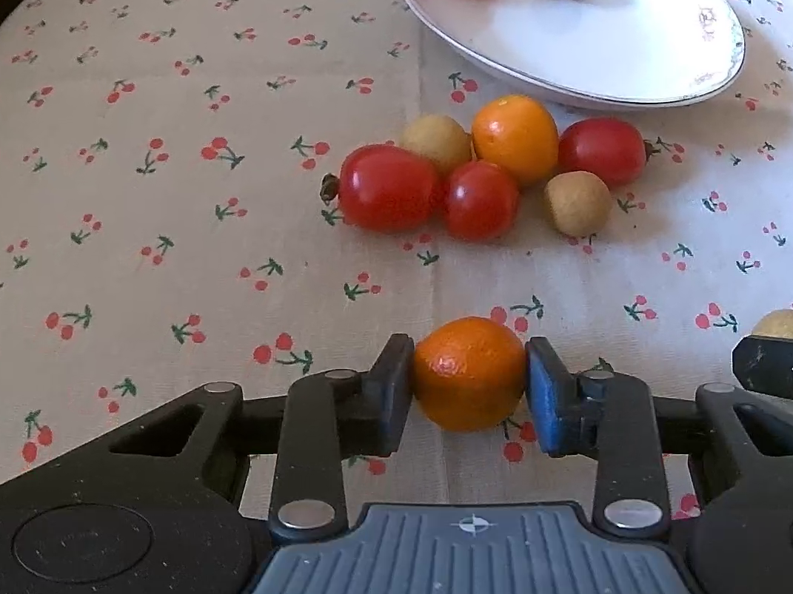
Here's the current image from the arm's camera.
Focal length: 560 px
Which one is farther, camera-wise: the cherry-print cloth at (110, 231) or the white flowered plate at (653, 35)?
The white flowered plate
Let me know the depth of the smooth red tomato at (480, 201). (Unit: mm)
188 millimeters
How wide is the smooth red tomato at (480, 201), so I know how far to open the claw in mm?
26 millimeters
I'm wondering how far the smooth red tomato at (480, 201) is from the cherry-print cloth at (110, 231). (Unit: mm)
139 millimeters
